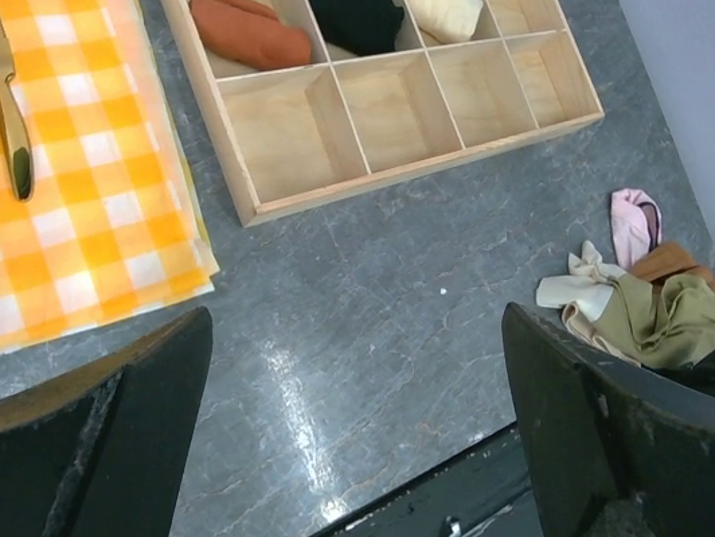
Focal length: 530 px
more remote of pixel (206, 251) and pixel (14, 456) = pixel (206, 251)
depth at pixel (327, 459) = 457 mm
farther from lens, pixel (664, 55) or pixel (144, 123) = pixel (664, 55)
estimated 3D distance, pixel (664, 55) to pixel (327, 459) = 727 mm
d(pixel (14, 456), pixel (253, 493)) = 397 mm
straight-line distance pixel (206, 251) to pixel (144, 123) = 119 mm
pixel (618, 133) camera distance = 694 mm
